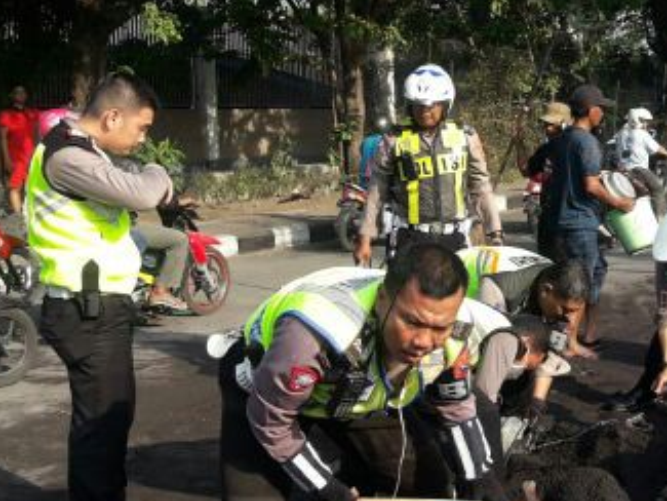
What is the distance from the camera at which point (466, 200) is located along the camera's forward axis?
555 cm

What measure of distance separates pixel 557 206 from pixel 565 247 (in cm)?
25

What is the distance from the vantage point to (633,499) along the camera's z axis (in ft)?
13.2

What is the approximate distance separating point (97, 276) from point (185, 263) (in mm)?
4179

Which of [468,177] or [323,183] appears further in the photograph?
[323,183]

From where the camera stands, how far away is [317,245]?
1263 centimetres

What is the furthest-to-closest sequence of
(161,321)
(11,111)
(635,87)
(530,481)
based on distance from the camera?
(635,87), (11,111), (161,321), (530,481)

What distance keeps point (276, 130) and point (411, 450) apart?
16846mm

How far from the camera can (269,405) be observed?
2626 millimetres

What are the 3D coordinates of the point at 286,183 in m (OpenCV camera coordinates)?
(-0.72, -1.03, 16.46)

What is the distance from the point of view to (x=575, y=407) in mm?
5431

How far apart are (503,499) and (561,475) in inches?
41.3

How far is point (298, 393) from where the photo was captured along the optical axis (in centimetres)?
259

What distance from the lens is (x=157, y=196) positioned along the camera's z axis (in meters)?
3.81

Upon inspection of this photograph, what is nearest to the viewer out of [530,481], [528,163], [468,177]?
[530,481]

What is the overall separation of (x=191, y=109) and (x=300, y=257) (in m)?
6.96

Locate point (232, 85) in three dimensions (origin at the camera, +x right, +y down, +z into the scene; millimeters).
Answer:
(-1702, -2823, 18244)

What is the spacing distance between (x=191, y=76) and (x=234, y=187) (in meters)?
2.87

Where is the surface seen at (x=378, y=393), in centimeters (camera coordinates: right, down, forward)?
(12, 39, 286)

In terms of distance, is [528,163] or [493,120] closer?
[528,163]

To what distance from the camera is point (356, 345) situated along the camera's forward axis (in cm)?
262

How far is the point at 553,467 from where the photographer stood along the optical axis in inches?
169
